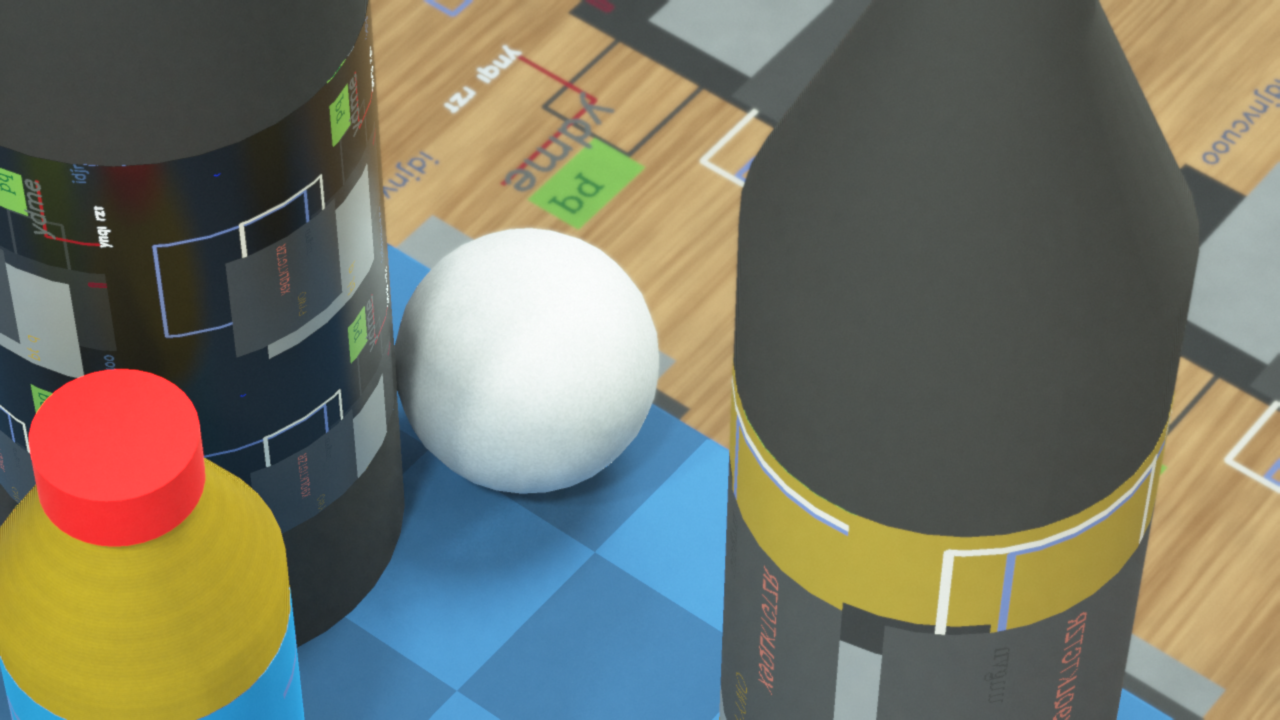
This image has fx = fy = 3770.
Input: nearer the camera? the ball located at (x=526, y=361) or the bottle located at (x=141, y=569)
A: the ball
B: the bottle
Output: B
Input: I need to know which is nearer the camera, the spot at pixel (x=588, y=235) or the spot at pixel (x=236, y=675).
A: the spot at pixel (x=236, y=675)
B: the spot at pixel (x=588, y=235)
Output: A
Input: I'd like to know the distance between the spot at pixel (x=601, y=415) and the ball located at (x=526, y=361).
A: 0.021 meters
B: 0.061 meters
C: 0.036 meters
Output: A
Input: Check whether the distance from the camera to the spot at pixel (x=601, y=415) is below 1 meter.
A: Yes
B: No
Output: A
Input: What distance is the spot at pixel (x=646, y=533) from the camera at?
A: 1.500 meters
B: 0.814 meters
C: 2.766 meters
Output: B
